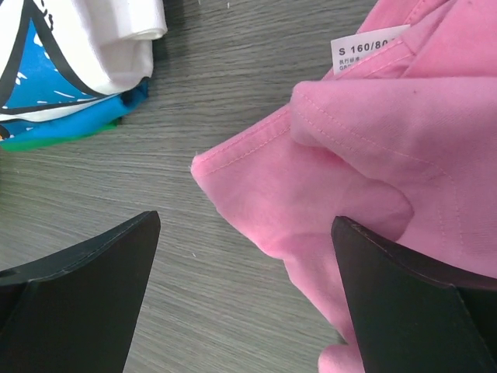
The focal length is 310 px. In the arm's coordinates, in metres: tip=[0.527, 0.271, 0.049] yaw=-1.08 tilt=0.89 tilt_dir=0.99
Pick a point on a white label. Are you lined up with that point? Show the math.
White label: at (349, 50)
Spot straight below the gripper: (251, 220)
Gap right in the picture ≈ 0.045 m
Gap up in the picture ≈ 0.077 m
Picture right, in the arm's axes = (cos(yaw), sin(yaw)) = (cos(-1.08), sin(-1.08)) = (0.471, -0.882)
Picture up, in the arm's axes = (-sin(yaw), cos(yaw)) = (0.882, 0.471)
Move = gap right × picture right + gap up × picture up = 0.045 × (0.471, -0.882) + 0.077 × (0.882, 0.471) = (0.089, -0.003) m
Goal = tip + move = (0.527, 0.271) + (0.089, -0.003) = (0.616, 0.268) m
Distance to move = √(0.089² + (-0.003)²) = 0.089 m
Lined up (within 0.02 m)? 0.089 ≥ 0.02, so no
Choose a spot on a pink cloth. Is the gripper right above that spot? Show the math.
Pink cloth: at (406, 170)
Spot straight below the gripper: (251, 220)
Gap right in the picture ≈ 0.069 m
Gap up in the picture ≈ 0.028 m
Picture right, in the arm's axes = (cos(yaw), sin(yaw)) = (cos(-1.08), sin(-1.08)) = (0.471, -0.882)
Picture up, in the arm's axes = (-sin(yaw), cos(yaw)) = (0.882, 0.471)
Move = gap right × picture right + gap up × picture up = 0.069 × (0.471, -0.882) + 0.028 × (0.882, 0.471) = (0.057, -0.048) m
Goal = tip + move = (0.527, 0.271) + (0.057, -0.048) = (0.584, 0.223) m
Distance to move = √(0.057² + (-0.048)²) = 0.075 m
Lined up (within 0.02 m)? 0.075 ≥ 0.02, so no
